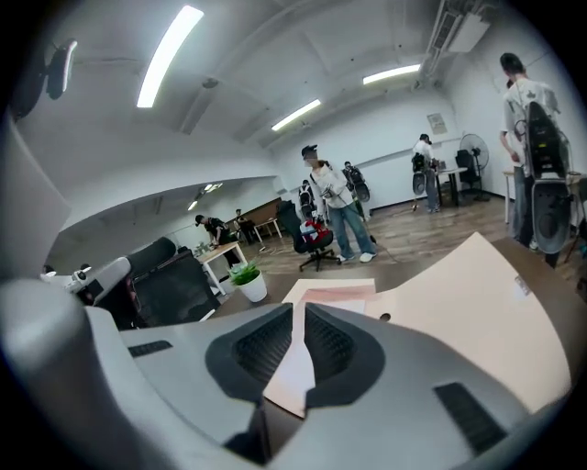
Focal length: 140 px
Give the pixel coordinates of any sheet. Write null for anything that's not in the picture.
x=337, y=297

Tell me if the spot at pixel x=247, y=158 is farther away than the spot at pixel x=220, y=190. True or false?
False.

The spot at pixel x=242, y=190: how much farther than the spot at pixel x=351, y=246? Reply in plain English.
Just about 3.42 metres.

